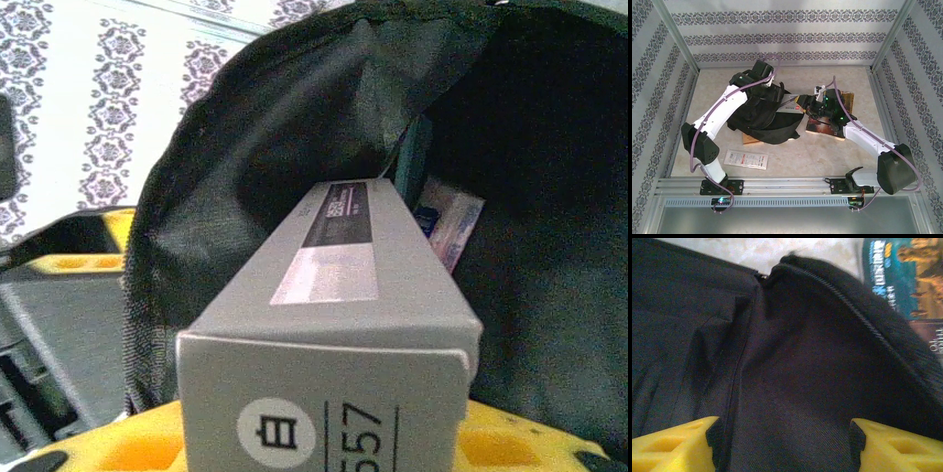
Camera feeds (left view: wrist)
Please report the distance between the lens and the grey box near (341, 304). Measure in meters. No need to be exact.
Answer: About 0.06 meters from the camera.
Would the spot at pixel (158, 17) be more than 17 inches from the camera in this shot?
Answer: yep
